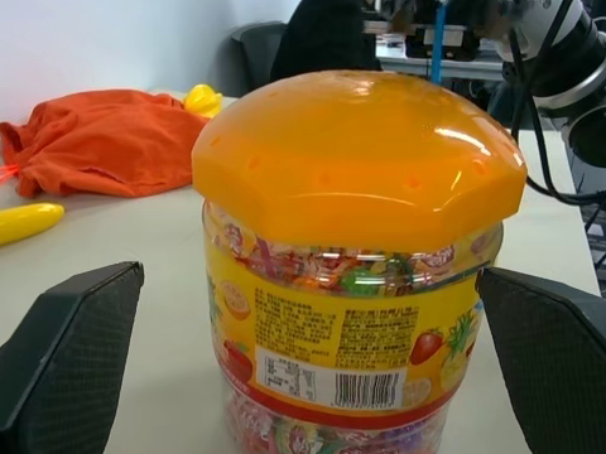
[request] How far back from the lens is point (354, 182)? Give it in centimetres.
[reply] 15.3 cm
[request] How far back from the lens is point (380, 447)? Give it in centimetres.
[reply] 20.9 cm
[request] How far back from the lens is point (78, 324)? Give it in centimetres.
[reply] 6.8 cm
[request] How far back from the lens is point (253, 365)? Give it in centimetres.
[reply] 20.1 cm
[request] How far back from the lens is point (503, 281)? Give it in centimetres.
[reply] 9.7 cm
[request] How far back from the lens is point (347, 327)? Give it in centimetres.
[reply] 17.3 cm
